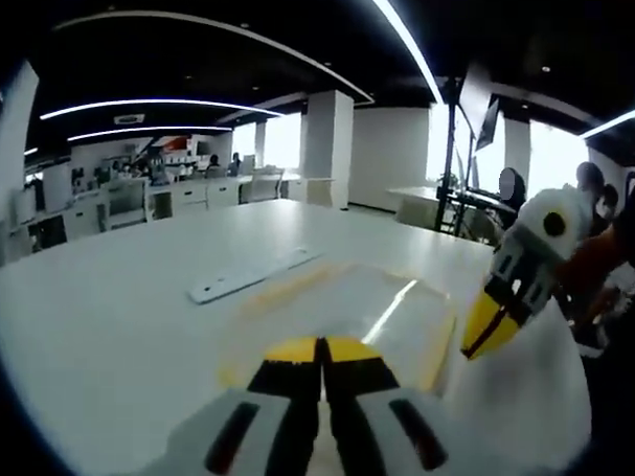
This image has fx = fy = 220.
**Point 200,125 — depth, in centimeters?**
554.8 cm or so.

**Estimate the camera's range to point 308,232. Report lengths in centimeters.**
That's 62.8 cm.

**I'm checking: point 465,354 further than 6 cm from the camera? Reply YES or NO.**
YES

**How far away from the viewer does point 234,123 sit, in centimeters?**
Roughly 604.0 cm.

